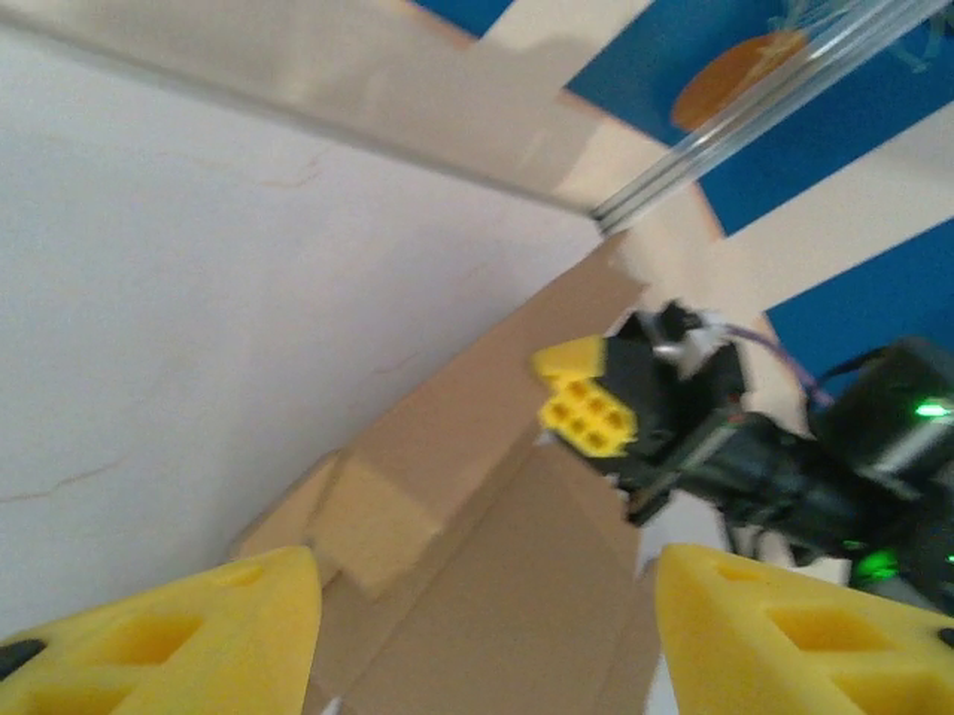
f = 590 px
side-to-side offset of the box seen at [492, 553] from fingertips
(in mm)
Right 8 millimeters

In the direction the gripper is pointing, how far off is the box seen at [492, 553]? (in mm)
About 262 millimeters

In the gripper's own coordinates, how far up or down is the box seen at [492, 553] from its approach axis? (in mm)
Down 250 millimeters

